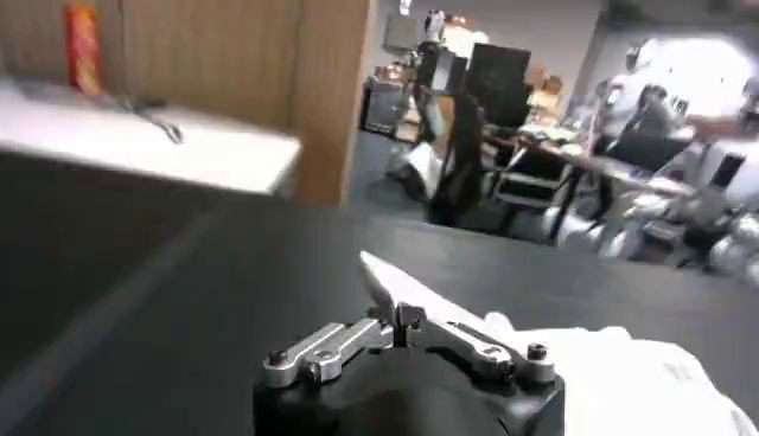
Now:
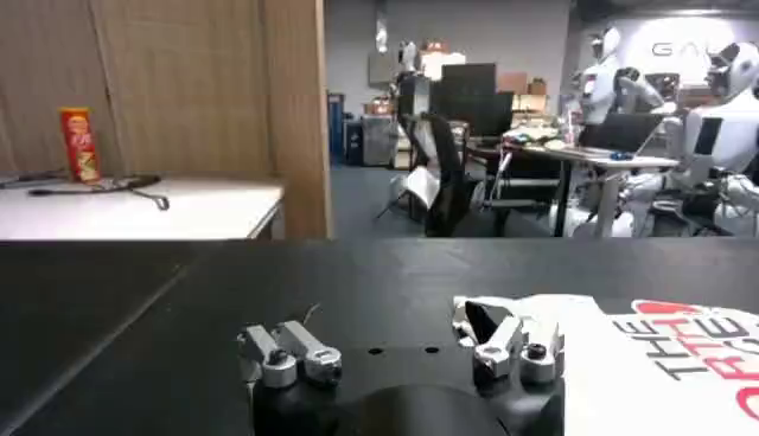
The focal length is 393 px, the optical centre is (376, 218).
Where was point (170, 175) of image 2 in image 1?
[177, 102]
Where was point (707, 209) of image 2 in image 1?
[702, 240]
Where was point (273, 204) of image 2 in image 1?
[291, 158]
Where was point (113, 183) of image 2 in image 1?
[116, 99]
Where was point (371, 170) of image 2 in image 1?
[371, 135]
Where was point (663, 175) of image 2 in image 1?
[669, 201]
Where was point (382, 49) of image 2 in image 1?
[404, 11]
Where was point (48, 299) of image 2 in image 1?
[51, 231]
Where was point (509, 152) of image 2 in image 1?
[524, 147]
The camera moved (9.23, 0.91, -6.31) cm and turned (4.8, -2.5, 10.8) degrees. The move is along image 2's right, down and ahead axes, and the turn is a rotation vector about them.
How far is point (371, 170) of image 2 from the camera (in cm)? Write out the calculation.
Same point in image 1: (371, 135)
Lens distortion: small
Without the rotation = (371, 135) rotated by (-4.8, 2.5, -10.8) degrees = (376, 169)
Shift in x = 376 − 371 = 5 px, too small to triangulate
Depth ≈ 625.5 cm
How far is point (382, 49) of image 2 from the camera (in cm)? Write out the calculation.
Same point in image 1: (404, 11)
Lens distortion: small
Without the rotation = (404, 11) rotated by (-4.8, 2.5, -10.8) degrees = (385, 48)
Shift in x = 385 − 382 = 3 px, too small to triangulate
Depth ≈ 698.3 cm
